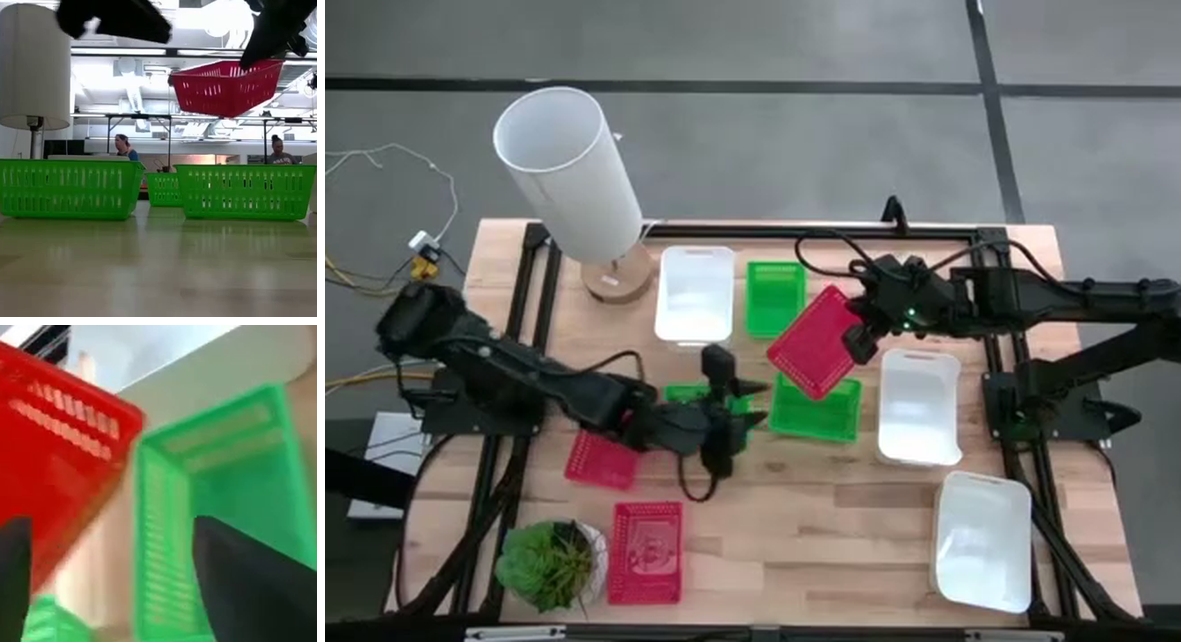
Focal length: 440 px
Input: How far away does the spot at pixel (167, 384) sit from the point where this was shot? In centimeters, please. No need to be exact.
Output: ~34cm
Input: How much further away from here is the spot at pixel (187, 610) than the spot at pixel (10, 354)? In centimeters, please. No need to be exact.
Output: ~12cm
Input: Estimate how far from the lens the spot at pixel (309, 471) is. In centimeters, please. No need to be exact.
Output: ~33cm
